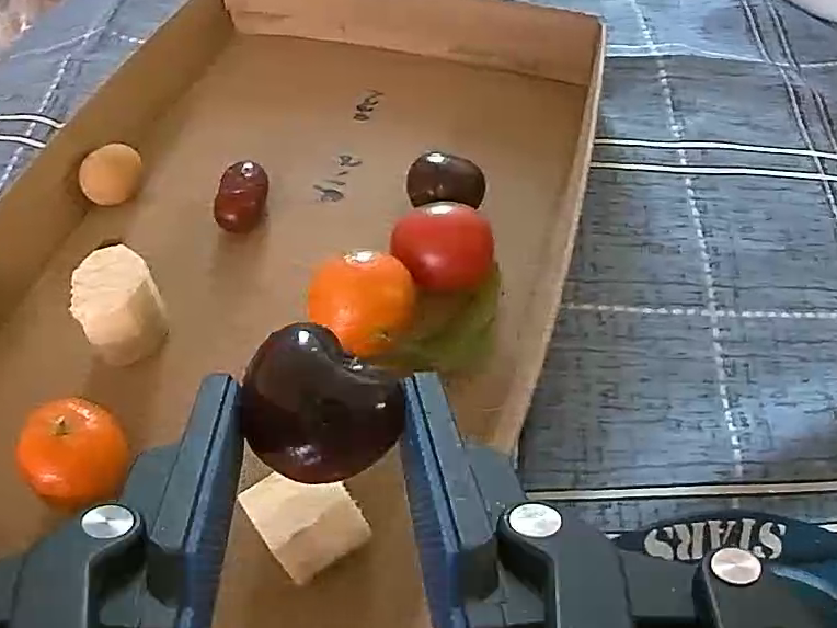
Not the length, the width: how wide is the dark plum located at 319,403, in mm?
29 mm
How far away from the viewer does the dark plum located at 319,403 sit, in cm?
11.0 cm
